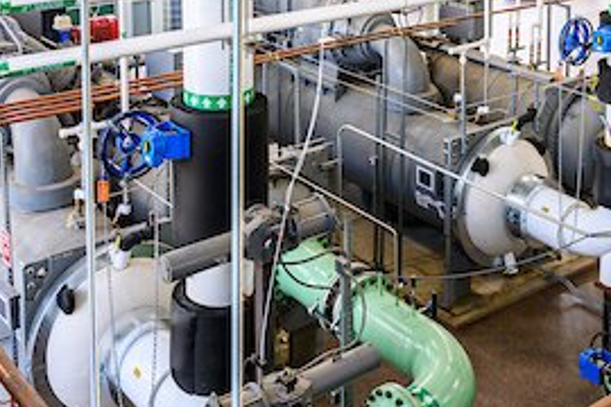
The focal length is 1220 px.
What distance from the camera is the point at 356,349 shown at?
387 cm

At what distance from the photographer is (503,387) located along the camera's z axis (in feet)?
19.5

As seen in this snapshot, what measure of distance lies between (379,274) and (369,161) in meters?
2.50

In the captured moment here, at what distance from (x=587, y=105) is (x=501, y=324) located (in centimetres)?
135

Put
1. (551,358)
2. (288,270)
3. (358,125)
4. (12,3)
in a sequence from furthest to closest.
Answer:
1. (358,125)
2. (551,358)
3. (288,270)
4. (12,3)

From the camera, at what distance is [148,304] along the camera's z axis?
4768 millimetres

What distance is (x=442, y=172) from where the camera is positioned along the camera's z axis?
20.9 feet

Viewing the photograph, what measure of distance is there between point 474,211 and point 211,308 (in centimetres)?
303

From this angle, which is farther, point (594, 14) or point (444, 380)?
point (594, 14)

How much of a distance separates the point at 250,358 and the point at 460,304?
3.28m

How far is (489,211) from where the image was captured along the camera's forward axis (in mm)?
6514

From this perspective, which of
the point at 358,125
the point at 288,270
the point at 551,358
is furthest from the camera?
the point at 358,125

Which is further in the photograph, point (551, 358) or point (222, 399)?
point (551, 358)

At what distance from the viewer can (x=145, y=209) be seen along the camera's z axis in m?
5.53

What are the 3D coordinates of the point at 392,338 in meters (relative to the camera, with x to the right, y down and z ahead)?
(0.32, 0.50, 4.51)

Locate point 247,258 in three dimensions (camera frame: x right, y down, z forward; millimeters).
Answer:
(-161, 155, 3441)

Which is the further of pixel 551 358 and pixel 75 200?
pixel 551 358

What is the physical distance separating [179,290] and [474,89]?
399cm

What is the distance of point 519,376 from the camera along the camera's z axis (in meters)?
6.05

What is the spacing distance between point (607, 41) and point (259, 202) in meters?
1.99

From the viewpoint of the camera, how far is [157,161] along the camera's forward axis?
143 inches

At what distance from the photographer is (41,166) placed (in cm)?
537

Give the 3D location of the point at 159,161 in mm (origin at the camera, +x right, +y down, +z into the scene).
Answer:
(-432, -125, 3633)
